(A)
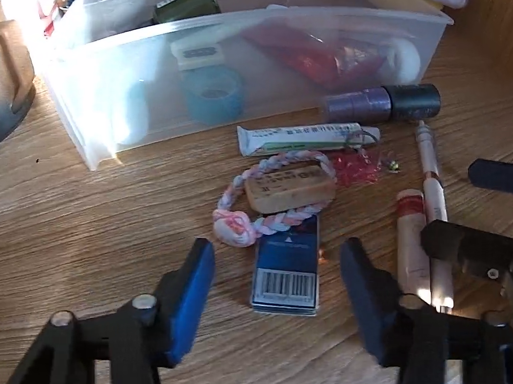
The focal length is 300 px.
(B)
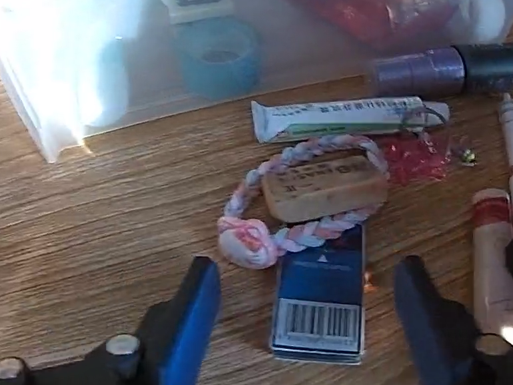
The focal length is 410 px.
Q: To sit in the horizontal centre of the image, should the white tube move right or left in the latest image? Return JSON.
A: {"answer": "left"}
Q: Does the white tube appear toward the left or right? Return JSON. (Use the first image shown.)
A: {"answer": "right"}
